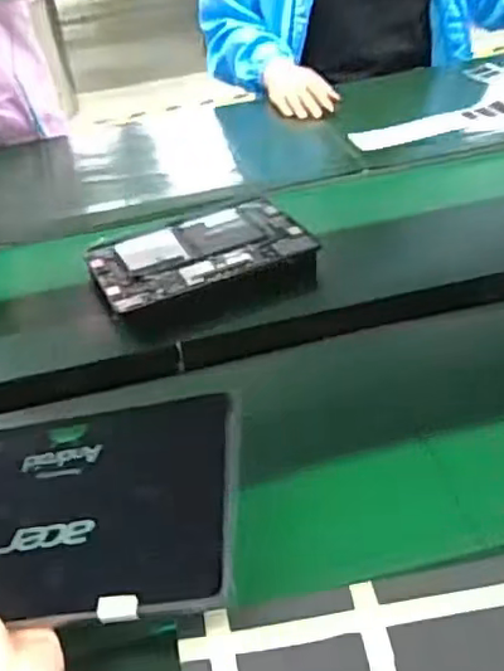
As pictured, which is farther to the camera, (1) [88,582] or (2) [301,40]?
(2) [301,40]

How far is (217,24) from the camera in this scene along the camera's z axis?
1.506 meters

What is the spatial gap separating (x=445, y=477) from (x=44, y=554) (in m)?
0.337

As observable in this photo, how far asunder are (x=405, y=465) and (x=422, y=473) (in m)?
0.017

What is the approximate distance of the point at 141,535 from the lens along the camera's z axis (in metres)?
0.457

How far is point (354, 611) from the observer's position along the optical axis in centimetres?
45.1

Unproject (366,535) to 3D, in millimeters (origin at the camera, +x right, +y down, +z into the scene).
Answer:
(93, 165, 561)

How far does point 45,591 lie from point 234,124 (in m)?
1.198

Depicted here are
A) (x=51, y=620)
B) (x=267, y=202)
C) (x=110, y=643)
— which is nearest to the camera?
(x=51, y=620)

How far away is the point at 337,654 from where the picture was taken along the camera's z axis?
1.416 ft

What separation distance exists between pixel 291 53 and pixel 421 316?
0.777 metres

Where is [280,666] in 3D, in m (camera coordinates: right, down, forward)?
(0.018, 0.213, 0.427)

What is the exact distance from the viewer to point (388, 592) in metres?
0.468

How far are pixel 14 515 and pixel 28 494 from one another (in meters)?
0.018

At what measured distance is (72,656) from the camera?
0.474 metres

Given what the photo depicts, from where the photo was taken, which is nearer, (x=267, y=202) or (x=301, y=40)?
(x=267, y=202)

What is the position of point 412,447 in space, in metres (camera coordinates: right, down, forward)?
(0.144, 0.103, 0.628)

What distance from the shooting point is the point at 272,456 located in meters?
0.831

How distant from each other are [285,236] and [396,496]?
15.93 inches

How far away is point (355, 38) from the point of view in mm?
1517

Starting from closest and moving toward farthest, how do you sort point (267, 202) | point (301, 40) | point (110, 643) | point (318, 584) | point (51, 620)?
point (51, 620)
point (110, 643)
point (318, 584)
point (267, 202)
point (301, 40)

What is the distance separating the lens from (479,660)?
40.9 centimetres

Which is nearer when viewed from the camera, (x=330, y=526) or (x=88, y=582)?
(x=88, y=582)
